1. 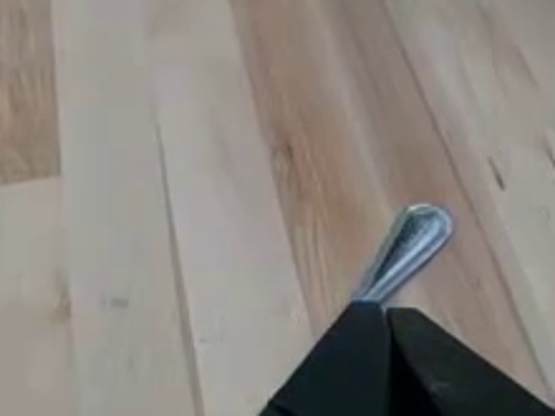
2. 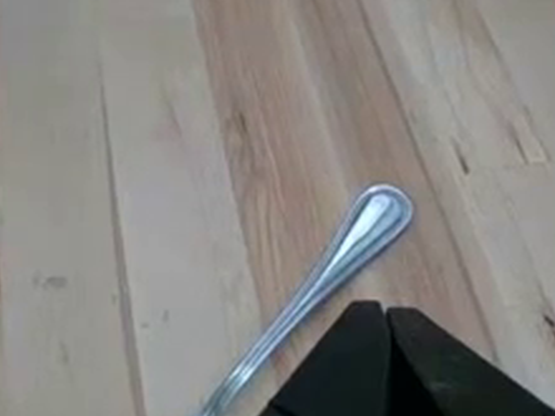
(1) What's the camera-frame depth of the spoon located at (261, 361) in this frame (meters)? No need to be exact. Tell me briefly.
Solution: 0.28 metres, roughly.
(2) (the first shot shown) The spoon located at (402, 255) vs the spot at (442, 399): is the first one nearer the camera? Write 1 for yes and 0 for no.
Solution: 0
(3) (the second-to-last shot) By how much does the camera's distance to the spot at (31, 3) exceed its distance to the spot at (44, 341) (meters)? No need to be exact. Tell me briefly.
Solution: My estimate is 0.11 metres.
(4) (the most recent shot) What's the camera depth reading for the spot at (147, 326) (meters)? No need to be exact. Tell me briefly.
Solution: Maybe 0.29 metres.
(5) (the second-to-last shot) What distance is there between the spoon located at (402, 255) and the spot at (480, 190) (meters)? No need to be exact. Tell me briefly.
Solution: I'd say 0.05 metres.
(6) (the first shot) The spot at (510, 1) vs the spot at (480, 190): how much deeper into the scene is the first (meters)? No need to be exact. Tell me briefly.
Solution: Something like 0.07 metres.
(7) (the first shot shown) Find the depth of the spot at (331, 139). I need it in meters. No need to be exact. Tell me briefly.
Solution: Depth: 0.36 metres.
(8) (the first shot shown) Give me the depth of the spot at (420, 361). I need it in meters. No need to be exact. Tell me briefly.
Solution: Depth: 0.08 metres.
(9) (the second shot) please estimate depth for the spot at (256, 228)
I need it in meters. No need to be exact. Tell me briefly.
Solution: Approximately 0.31 metres.
